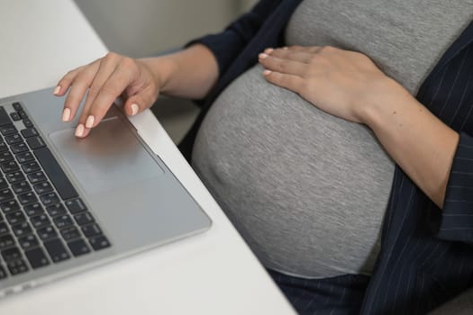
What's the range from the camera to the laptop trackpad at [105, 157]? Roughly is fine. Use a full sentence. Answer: The camera sees the laptop trackpad at [105, 157] at a depth of 99 centimeters.
